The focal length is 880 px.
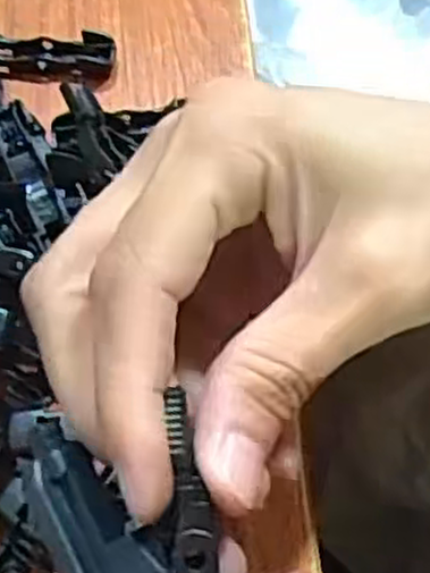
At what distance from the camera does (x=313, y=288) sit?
0.167 metres

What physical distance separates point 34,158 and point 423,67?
830 mm

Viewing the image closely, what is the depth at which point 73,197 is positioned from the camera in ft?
0.912

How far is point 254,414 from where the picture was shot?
0.531ft

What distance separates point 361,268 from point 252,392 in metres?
0.031

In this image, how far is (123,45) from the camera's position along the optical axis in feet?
1.062

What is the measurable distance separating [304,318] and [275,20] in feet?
3.120

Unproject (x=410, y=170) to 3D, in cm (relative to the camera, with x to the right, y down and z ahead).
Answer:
(3.8, -2.2, 16.9)

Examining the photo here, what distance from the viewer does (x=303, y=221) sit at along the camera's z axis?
16.8cm

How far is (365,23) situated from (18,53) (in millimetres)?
818

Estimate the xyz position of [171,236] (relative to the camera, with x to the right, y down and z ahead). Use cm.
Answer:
(-0.8, -0.9, 15.6)

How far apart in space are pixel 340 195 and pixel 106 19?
7.75 inches

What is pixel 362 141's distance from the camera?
16.9 cm

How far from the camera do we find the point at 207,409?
163mm

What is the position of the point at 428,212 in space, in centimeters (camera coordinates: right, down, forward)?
(4.1, -1.4, 16.8)

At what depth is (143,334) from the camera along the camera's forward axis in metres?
0.153

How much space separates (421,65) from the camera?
1.008 m
